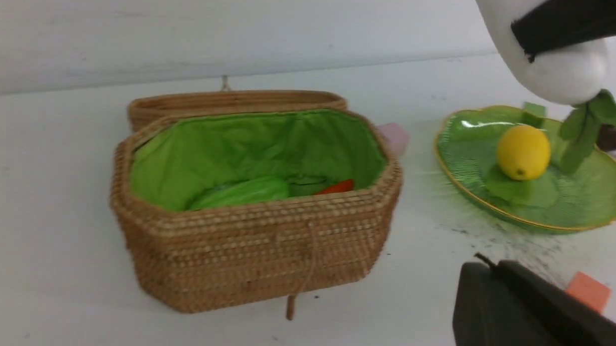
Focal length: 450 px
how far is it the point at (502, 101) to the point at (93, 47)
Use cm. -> ~65.1 cm
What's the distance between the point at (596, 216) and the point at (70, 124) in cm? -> ~69.2 cm
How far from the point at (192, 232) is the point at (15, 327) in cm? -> ~20.3 cm
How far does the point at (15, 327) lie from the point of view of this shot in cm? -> ~40.7 cm
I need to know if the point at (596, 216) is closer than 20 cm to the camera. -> no
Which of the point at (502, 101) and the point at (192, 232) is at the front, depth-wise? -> the point at (192, 232)
